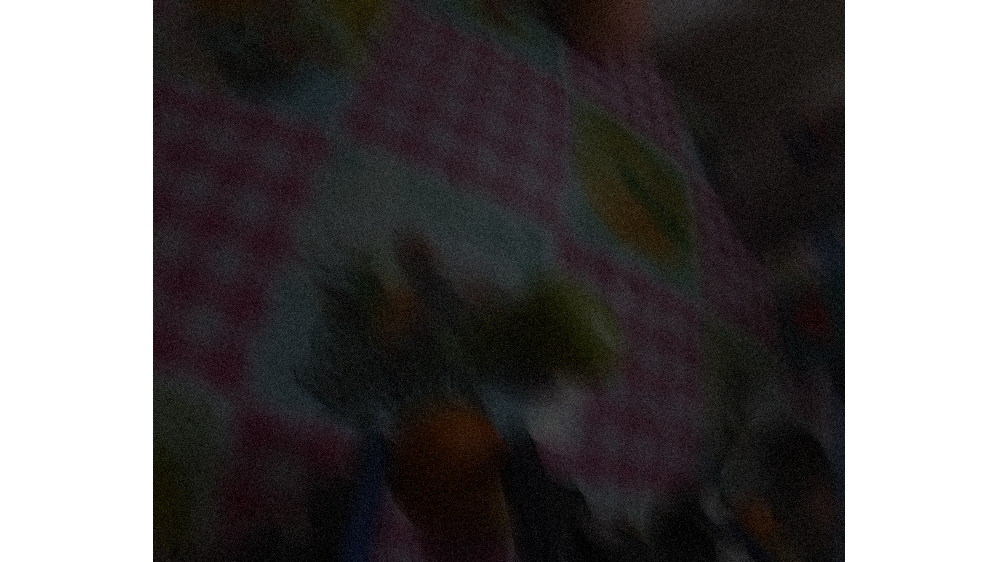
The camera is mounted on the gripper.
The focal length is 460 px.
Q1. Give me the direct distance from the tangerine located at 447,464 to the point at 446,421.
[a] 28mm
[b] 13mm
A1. [b] 13mm

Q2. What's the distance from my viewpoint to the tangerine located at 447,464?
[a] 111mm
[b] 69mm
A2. [a] 111mm

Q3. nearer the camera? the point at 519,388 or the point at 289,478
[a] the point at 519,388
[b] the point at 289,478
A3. [b] the point at 289,478

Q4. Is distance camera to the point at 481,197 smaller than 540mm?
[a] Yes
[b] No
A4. [a] Yes

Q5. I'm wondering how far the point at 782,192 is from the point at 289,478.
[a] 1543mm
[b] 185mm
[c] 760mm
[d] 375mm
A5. [d] 375mm

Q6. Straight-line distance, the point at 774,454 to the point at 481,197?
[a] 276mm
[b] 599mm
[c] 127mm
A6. [a] 276mm

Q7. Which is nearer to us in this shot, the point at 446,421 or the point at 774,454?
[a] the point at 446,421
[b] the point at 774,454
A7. [a] the point at 446,421

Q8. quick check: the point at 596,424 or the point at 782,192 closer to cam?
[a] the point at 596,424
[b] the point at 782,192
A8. [a] the point at 596,424

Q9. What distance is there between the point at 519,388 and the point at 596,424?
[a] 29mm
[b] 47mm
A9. [b] 47mm

